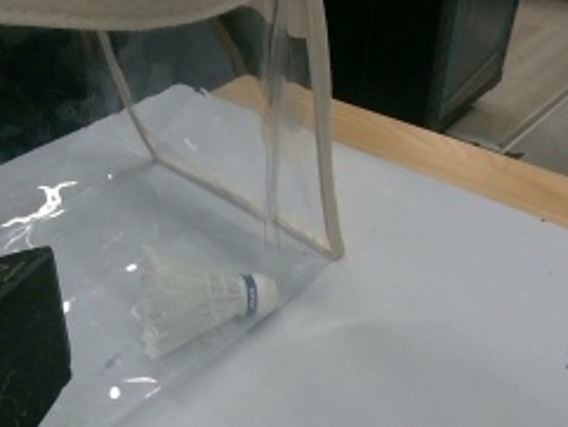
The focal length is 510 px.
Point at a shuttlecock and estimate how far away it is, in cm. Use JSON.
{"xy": [196, 296], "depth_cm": 32.5}
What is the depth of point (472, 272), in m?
0.329
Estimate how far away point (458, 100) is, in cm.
170.7
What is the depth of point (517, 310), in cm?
30.5
